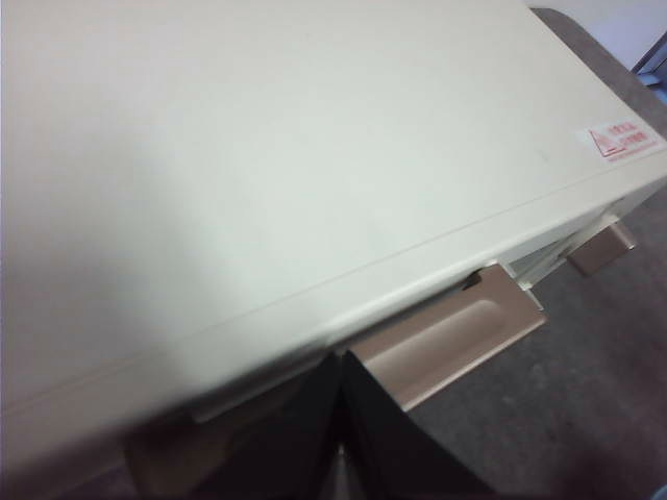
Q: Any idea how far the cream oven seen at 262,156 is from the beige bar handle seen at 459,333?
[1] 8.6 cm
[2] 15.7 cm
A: [1] 8.6 cm
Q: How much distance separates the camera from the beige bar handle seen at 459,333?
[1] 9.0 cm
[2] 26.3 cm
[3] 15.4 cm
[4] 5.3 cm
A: [3] 15.4 cm
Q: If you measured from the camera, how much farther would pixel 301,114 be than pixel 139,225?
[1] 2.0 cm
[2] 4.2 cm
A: [2] 4.2 cm
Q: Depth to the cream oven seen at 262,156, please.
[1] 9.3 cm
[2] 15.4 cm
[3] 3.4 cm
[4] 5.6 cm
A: [2] 15.4 cm
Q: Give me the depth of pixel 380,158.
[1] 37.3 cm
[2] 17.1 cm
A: [2] 17.1 cm
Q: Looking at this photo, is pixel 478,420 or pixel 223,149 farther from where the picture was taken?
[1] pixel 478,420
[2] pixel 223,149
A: [1] pixel 478,420
